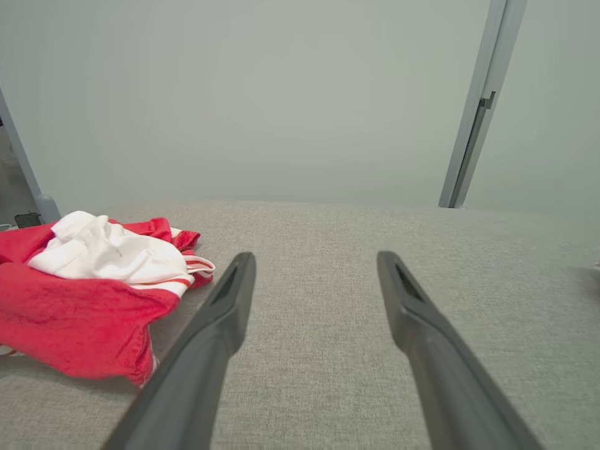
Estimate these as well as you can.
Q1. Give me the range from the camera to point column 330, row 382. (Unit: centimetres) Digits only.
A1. 19.7

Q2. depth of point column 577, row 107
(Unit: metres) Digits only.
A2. 0.600

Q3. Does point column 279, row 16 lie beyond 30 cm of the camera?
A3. yes

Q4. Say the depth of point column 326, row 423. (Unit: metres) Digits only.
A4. 0.178

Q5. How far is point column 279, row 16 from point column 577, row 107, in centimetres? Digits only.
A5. 64.9

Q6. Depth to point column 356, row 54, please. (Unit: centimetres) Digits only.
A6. 57.9

